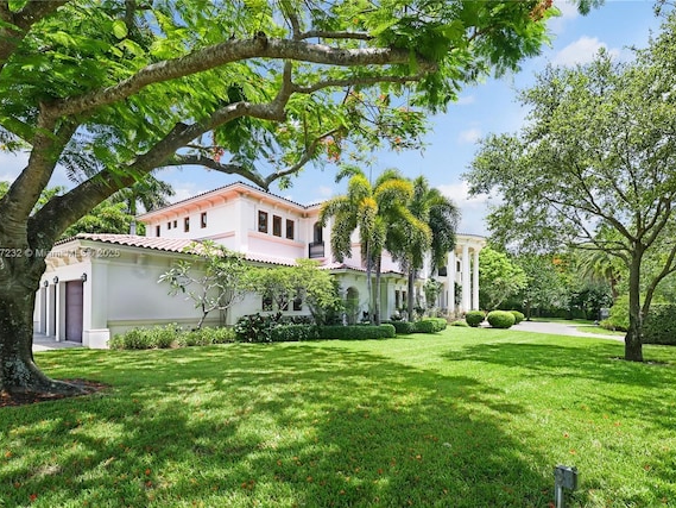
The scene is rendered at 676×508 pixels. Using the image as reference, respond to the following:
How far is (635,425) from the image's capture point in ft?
17.4

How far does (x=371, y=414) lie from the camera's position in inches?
218

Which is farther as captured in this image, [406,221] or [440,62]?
[406,221]

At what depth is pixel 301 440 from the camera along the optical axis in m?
4.50

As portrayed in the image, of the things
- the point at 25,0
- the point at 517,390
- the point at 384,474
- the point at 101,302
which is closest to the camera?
the point at 384,474

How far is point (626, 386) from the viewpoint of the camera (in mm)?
7942

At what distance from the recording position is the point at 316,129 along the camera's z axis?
882 cm

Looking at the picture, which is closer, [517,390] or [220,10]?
[220,10]

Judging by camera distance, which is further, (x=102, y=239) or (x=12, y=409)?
(x=102, y=239)

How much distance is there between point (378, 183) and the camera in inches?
822

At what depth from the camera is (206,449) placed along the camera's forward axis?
4.28m

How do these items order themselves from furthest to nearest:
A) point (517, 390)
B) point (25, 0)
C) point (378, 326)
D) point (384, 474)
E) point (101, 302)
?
point (378, 326), point (101, 302), point (517, 390), point (25, 0), point (384, 474)

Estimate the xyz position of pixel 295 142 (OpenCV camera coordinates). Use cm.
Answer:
(-109, -287, 993)

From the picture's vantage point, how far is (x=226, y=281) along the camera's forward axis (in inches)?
632

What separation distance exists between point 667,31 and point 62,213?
1394 cm

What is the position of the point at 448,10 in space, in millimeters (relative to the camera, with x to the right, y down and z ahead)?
(1296, -2854, 4482)

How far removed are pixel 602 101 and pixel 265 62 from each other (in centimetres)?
953

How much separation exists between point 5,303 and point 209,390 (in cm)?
339

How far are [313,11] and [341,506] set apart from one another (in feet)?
20.2

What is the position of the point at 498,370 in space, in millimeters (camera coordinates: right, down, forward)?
(4031, 2921, 9576)

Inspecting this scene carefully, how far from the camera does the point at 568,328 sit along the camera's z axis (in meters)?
28.1

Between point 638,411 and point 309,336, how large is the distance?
12918 mm

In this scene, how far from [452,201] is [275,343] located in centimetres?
1315
